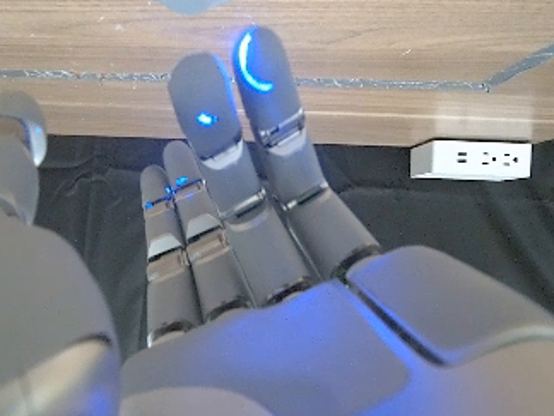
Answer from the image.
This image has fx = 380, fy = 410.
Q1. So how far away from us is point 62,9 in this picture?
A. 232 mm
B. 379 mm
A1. A

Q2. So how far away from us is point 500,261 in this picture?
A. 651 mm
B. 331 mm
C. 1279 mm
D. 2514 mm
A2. A

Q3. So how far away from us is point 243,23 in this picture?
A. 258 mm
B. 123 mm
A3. A

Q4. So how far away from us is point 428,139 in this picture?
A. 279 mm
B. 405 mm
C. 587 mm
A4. C

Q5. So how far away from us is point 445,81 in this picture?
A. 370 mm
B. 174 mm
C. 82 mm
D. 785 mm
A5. A

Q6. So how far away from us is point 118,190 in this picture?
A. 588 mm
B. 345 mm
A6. A

